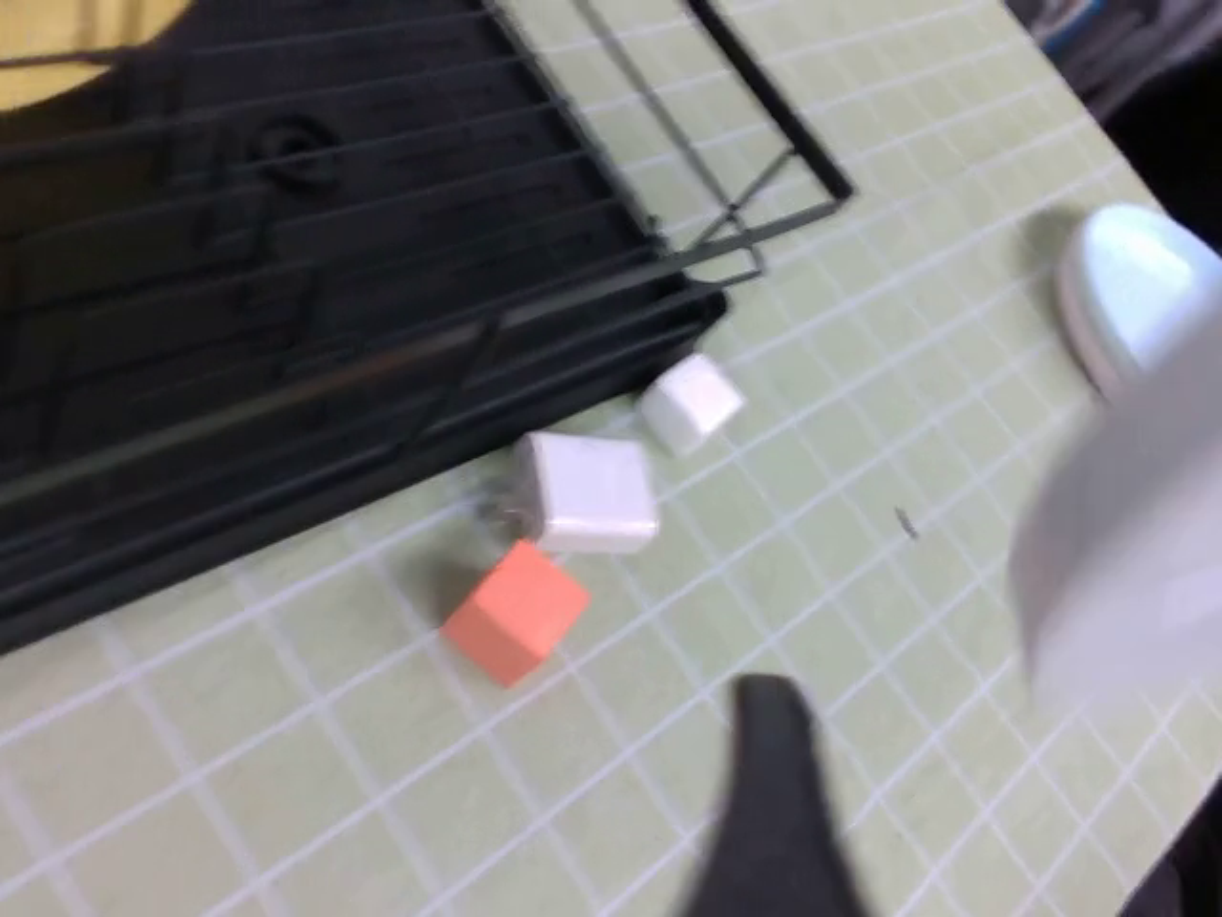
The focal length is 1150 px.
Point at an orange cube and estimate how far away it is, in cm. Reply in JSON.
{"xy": [510, 621], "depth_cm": 42.5}
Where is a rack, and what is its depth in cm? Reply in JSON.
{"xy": [325, 253], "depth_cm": 49.8}
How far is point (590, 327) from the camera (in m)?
0.53
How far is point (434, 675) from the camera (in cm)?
44.1
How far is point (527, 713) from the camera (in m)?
0.45
